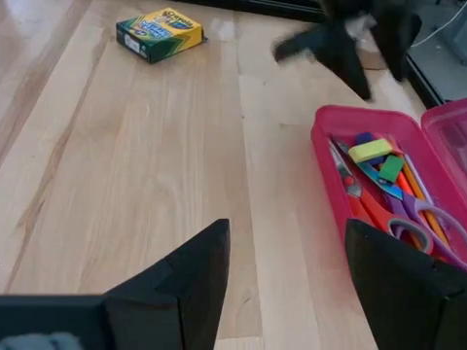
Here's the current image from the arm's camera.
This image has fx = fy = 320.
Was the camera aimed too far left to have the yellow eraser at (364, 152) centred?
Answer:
yes
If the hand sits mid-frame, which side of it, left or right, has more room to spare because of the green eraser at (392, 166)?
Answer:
left
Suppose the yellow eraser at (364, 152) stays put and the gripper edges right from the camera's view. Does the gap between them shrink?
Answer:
yes
